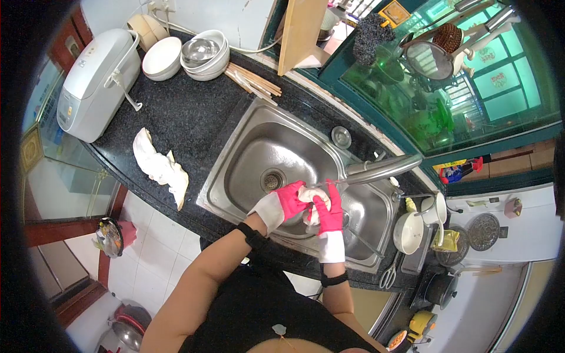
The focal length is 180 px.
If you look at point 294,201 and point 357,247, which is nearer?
point 294,201

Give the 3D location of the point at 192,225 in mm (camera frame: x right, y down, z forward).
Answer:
(-276, 137, 426)

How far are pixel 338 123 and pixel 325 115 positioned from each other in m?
0.056

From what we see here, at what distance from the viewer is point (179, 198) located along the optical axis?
416 millimetres

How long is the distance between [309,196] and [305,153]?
0.910 feet

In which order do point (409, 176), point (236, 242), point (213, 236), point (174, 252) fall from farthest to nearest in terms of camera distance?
point (174, 252) > point (409, 176) > point (213, 236) > point (236, 242)

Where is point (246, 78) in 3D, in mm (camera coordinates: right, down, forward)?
(-155, -319, 518)

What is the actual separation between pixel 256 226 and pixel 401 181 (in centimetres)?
68.0

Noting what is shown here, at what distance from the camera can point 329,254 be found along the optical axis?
39.8cm

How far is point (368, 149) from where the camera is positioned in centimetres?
66.0

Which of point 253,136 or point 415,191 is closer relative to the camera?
point 253,136

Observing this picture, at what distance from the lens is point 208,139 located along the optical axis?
47.2 centimetres

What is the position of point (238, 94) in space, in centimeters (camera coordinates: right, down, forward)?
(-17.5, -25.6, 51.6)

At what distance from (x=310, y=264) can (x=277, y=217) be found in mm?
240

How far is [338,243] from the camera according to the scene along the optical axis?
15.97 inches

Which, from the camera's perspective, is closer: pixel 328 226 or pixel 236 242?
pixel 236 242

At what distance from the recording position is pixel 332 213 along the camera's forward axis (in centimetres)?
43.3

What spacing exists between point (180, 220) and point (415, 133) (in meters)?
0.931

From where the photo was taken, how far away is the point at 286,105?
57.0 cm

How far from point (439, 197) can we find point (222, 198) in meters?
0.921

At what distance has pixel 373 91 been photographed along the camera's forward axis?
0.524 m

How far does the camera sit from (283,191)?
44.0 cm

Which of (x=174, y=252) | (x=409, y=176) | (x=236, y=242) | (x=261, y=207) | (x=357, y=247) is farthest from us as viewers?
(x=174, y=252)
